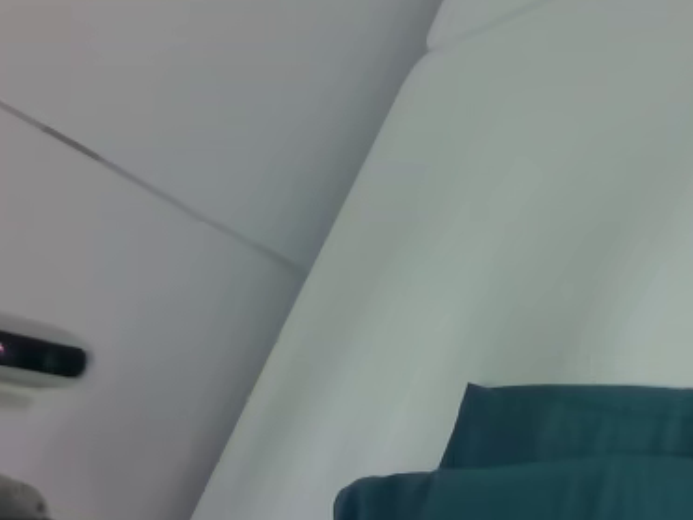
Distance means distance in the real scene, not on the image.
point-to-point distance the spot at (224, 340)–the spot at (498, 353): 55.7 centimetres
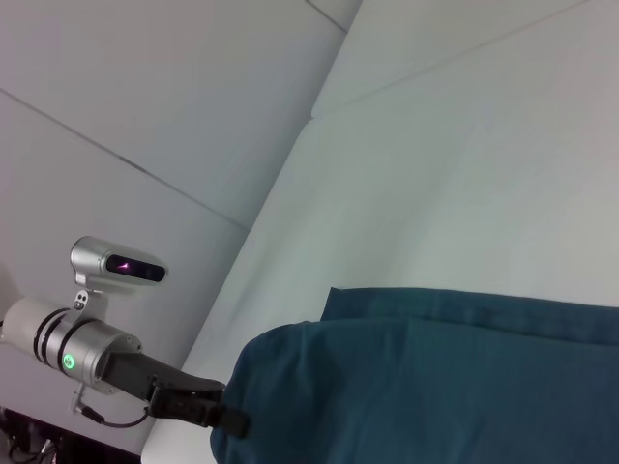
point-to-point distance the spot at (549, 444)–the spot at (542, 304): 9.1 centimetres
